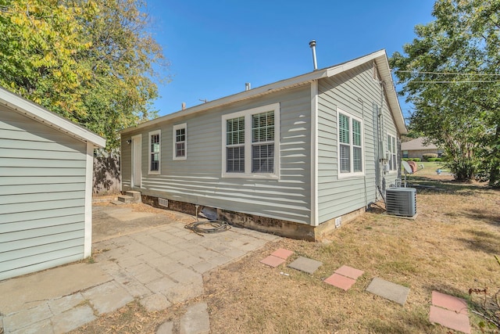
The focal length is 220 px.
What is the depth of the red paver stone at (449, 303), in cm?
250.2
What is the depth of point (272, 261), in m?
3.632
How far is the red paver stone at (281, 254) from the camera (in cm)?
392.4
